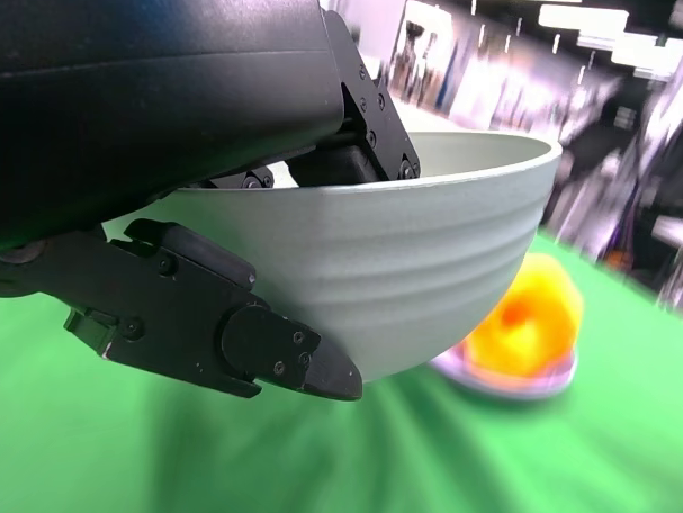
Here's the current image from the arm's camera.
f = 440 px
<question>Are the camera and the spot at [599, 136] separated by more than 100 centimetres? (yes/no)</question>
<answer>Yes</answer>
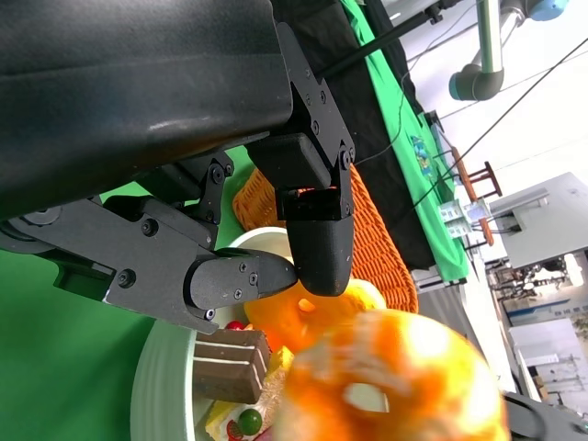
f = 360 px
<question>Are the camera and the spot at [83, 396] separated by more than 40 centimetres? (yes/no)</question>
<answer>No</answer>
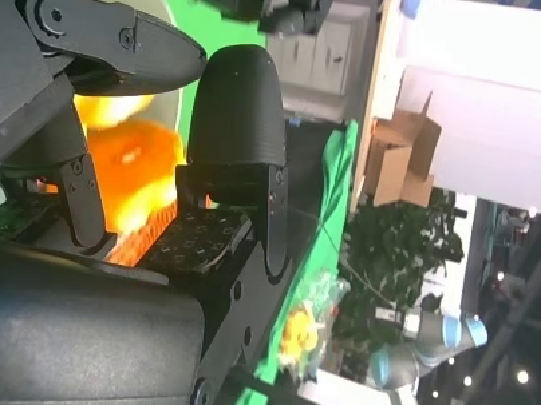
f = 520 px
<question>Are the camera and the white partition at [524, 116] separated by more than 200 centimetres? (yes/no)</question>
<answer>Yes</answer>
